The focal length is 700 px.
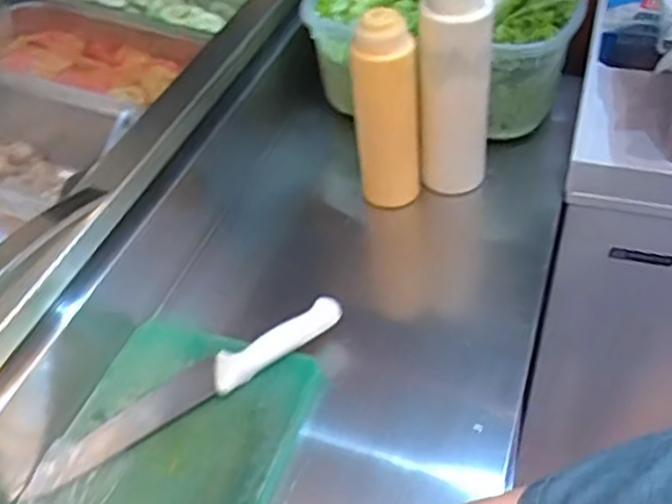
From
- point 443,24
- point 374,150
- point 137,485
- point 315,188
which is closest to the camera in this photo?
point 137,485

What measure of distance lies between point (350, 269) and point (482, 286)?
0.735 feet

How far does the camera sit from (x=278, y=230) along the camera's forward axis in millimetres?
1123

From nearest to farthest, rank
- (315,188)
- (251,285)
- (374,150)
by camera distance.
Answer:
(374,150), (315,188), (251,285)

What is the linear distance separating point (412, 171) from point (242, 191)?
1.105 feet

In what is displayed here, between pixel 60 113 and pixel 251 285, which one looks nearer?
pixel 60 113

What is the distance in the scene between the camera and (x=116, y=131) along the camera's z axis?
825 mm

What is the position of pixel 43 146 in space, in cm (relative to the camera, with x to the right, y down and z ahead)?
(-35.2, -12.6, 88.0)

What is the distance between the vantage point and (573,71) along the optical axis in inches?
42.70

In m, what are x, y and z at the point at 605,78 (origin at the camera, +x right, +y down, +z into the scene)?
(0.357, -0.229, 0.922)

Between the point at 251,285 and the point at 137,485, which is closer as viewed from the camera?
the point at 137,485

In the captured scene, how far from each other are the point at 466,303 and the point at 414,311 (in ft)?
0.300

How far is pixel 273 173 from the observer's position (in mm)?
1059

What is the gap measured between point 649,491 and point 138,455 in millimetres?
451

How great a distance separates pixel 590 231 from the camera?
2.864 ft

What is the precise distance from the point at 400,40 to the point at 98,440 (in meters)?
0.475

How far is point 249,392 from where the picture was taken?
63.9cm

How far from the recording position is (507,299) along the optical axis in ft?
3.880

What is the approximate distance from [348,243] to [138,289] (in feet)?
1.137

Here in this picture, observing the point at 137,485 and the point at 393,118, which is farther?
the point at 393,118

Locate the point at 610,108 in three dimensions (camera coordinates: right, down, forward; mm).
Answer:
(357, -186, 901)

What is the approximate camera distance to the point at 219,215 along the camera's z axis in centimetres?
110.7

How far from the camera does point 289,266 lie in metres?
1.168
